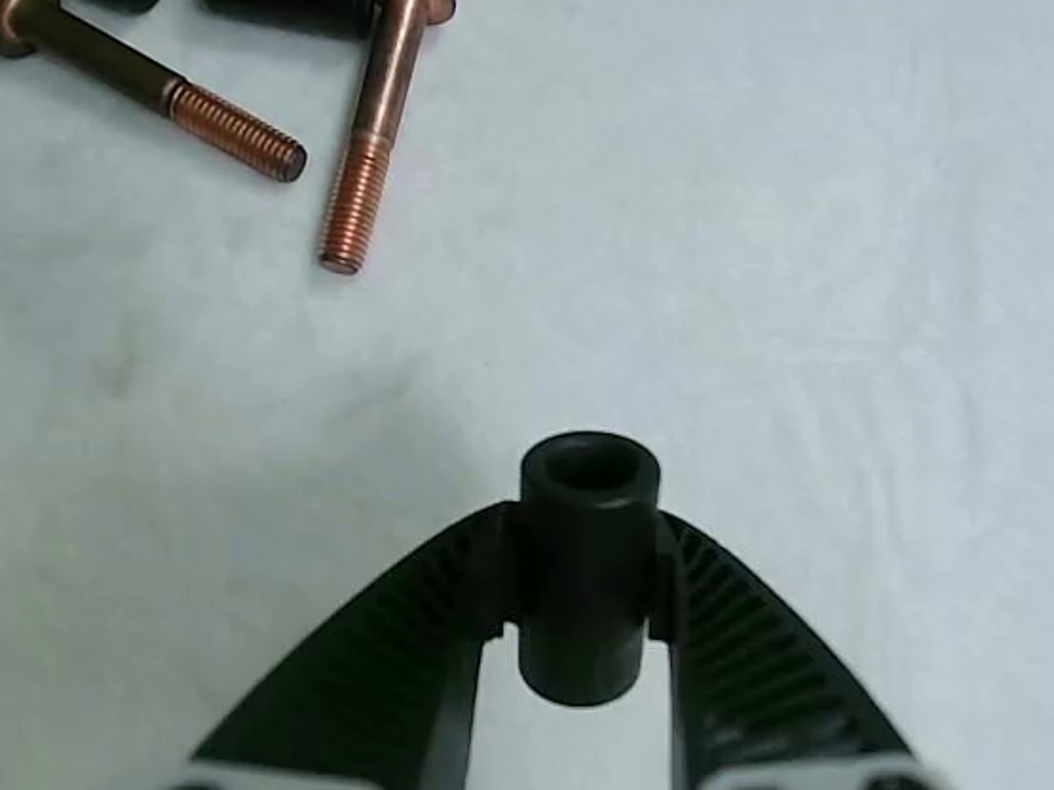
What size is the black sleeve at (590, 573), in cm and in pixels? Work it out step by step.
Actual size: about 4.3 cm
Edge pixels: (588, 705), (593, 432)
Apparent size = sqrt((593 - 588)^2 + (705 - 432)^2) = 273 px
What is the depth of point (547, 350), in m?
0.184
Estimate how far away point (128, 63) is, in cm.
17.9
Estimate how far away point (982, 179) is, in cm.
20.5
